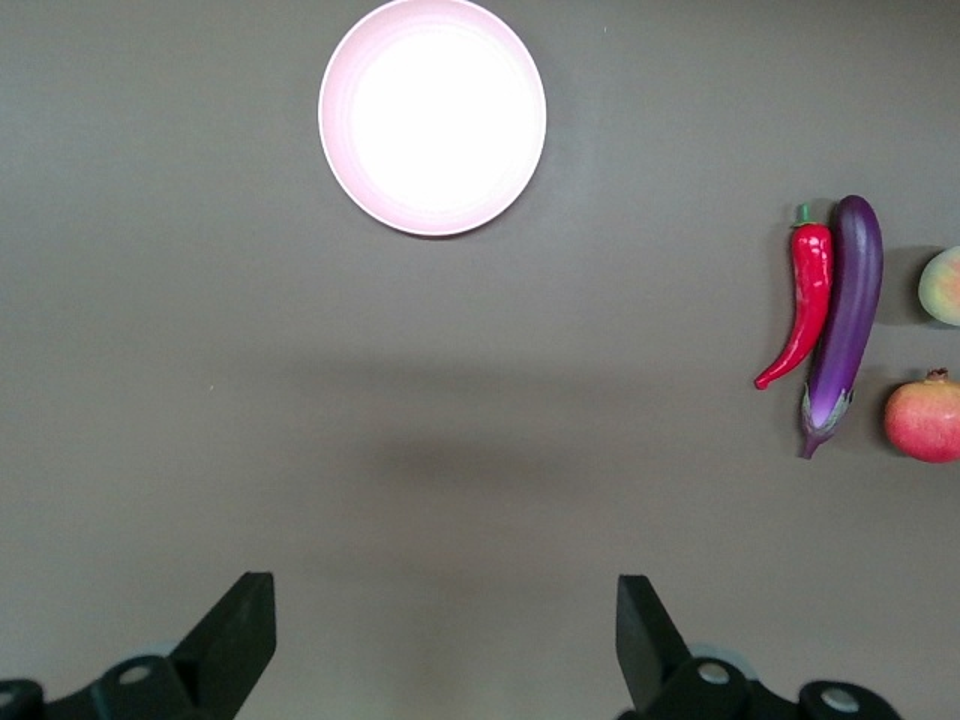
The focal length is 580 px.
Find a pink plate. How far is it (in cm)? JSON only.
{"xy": [431, 111], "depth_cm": 51.4}
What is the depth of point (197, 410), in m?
0.580
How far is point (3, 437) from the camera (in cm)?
58.7
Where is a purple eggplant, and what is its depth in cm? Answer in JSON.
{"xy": [858, 243], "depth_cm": 51.1}
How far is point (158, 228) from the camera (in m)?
0.545
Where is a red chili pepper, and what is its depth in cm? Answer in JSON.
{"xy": [812, 243], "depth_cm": 52.0}
